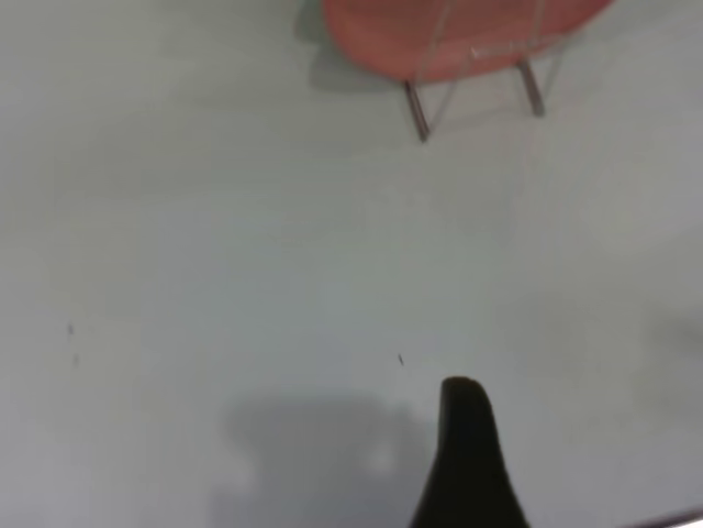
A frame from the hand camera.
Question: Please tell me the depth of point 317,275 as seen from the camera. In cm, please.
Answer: ~45.5 cm

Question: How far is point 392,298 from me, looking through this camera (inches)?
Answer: ~17.8 in

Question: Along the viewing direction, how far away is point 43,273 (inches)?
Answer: ~17.9 in

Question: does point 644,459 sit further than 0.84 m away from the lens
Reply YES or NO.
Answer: NO

